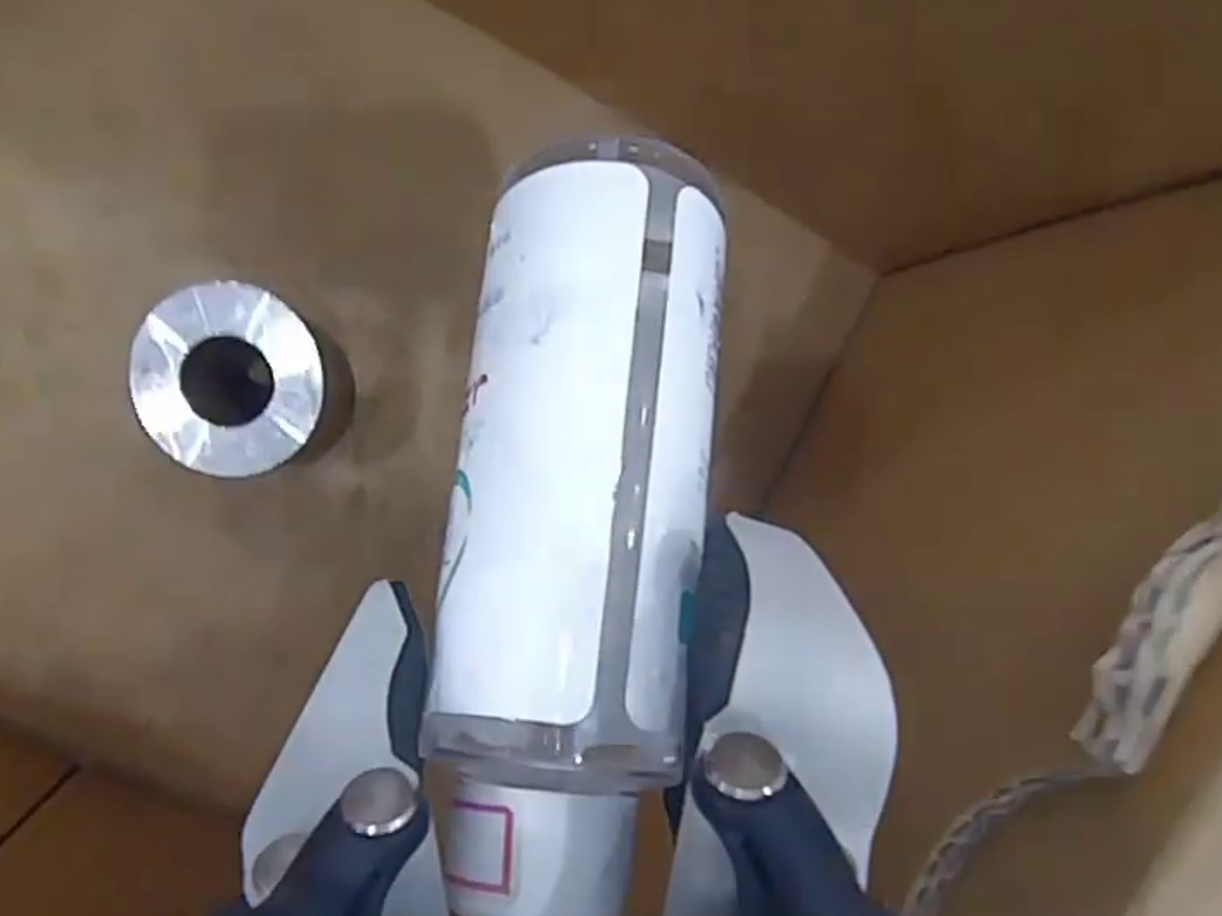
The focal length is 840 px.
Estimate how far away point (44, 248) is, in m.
0.210
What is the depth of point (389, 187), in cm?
21.8
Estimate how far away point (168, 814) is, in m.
0.238
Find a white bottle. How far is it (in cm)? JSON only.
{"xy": [585, 438], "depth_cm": 11.1}
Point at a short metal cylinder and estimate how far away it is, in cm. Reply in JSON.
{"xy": [239, 388], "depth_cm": 20.0}
